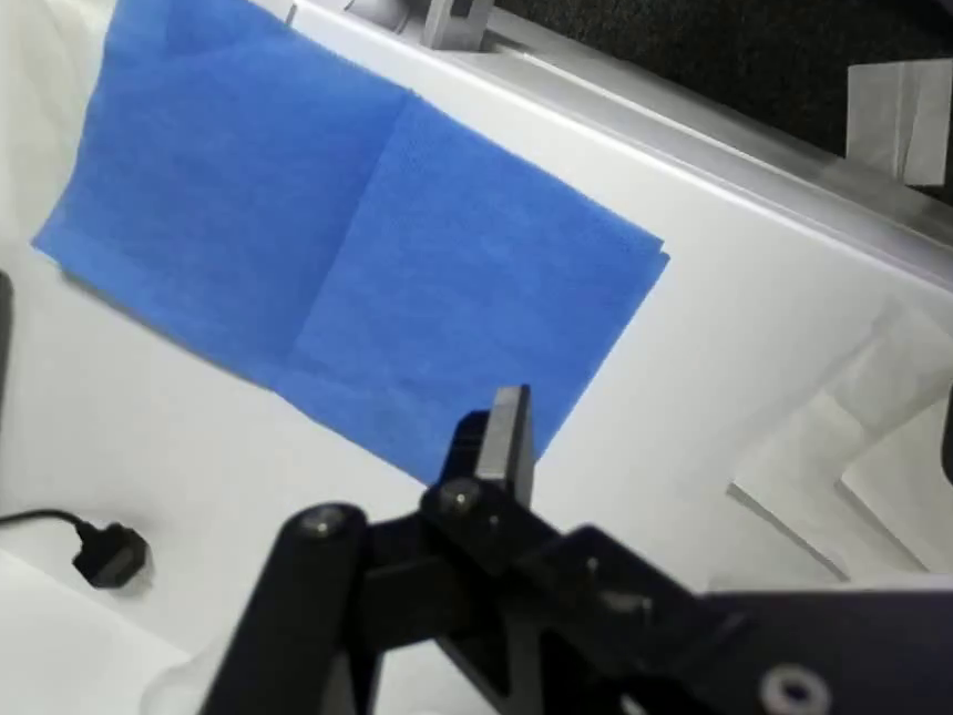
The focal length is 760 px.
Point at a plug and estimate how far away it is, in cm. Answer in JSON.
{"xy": [109, 561], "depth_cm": 58.9}
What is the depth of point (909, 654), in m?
0.08
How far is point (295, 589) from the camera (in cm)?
9.5
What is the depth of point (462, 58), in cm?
50.9
